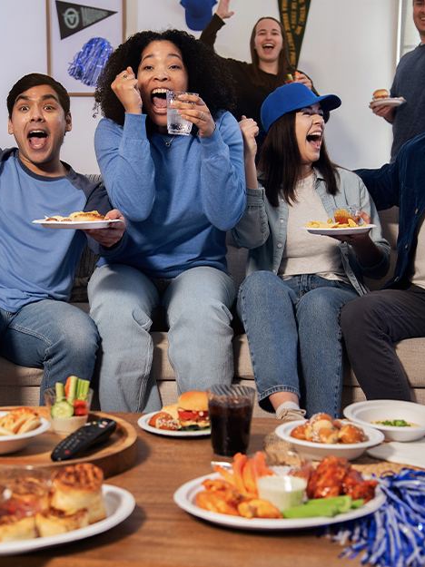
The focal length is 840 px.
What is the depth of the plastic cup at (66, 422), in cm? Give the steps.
Endpoints: (45, 397), (91, 397)
True size ≈ 8.2 cm
Size in pixels = 91 − 45 = 46 px
Depth = focal length × true size / size in pixels = 840 × 8.2 / 46 = 149.7 cm
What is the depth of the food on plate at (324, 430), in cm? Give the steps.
Endpoints: (291, 430), (366, 436)
True size ≈ 12.9 cm
Size in pixels = √((366 − 291)² + (436 − 430)²) = 75 px
Depth = focal length × true size / size in pixels = 840 × 12.9 / 75 = 144.5 cm
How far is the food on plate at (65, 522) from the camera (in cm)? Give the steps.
Endpoints: (35, 527), (88, 517)
True size ≈ 6.9 cm
Size in pixels = √((88 − 35)² + (527 − 517)²) = 54 px
Depth = focal length × true size / size in pixels = 840 × 6.9 / 54 = 107.3 cm
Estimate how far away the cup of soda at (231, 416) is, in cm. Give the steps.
Endpoints: (231, 385), (231, 458)
True size ≈ 12.8 cm
Size in pixels = 458 − 385 = 73 px
Depth = focal length × true size / size in pixels = 840 × 12.8 / 73 = 147.3 cm
